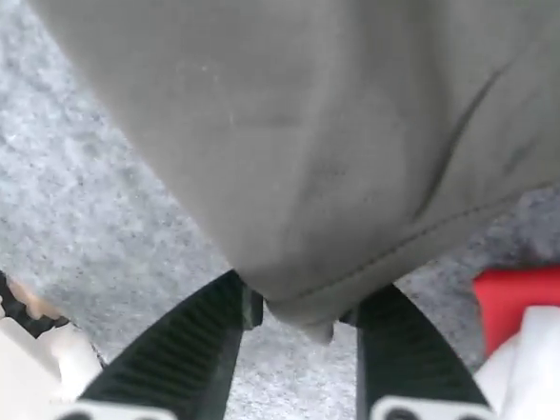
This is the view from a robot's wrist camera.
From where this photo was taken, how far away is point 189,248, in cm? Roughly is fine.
Approximately 17 cm.

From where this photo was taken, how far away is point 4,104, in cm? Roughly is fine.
Approximately 15 cm.

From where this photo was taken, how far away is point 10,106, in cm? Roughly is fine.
Approximately 15 cm.

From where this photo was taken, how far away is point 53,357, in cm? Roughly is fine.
Approximately 21 cm.

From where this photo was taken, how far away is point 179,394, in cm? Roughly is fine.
Approximately 8 cm.

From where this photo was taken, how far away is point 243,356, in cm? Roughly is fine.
Approximately 20 cm.

